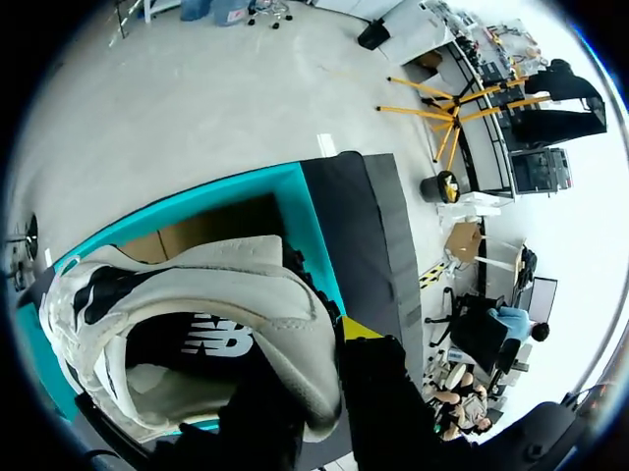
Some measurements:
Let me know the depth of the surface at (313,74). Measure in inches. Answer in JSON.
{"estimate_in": 44.6}
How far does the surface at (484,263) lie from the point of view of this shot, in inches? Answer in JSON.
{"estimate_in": 86.7}
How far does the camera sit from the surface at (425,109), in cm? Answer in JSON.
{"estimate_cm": 169.7}
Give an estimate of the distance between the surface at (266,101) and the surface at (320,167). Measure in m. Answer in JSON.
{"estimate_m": 1.021}
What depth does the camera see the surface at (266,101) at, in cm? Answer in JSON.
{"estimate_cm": 101.3}
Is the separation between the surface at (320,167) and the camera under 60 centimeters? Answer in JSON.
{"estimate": true}
